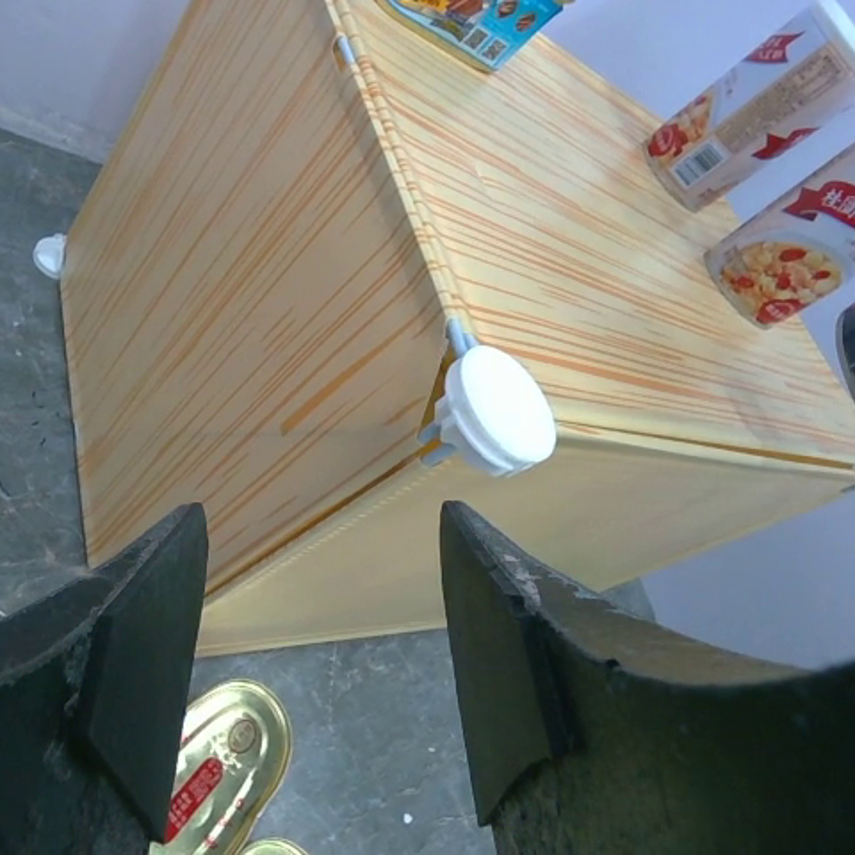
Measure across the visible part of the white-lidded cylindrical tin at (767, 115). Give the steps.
Actual size ≈ 6.2 cm
Edges: (734, 68), (790, 148)
Size in the image = √((790 - 734)² + (148 - 68)²) = 98 px
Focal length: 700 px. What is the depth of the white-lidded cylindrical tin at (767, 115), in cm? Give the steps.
Distance from the camera = focal length × actual size / size in the image = 700 × 6.2 / 98 = 44.3 cm
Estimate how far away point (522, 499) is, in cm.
27.1
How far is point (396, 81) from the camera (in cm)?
27.0
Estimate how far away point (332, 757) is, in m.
0.461
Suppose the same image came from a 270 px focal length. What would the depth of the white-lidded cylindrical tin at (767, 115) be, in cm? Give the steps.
Distance from the camera = focal length × actual size / size in the image = 270 × 6.2 / 98 = 17.1 cm
